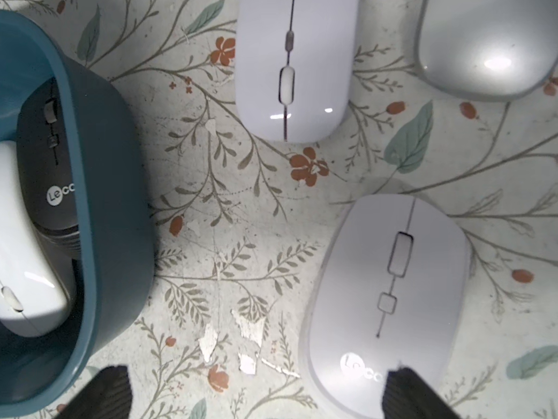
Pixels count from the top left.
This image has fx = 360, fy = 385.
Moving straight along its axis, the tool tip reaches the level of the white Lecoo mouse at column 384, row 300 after 4.9 centimetres.
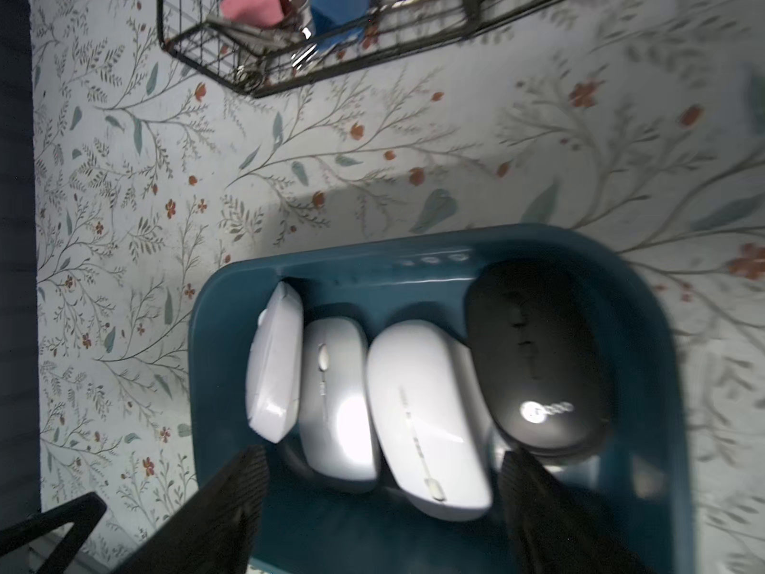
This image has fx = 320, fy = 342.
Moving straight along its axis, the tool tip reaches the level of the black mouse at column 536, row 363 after 6.4 centimetres.
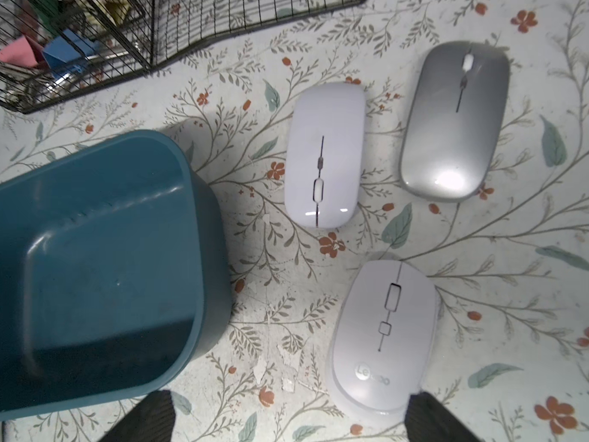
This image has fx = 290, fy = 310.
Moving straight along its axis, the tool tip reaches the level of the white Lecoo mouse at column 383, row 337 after 7.1 centimetres.
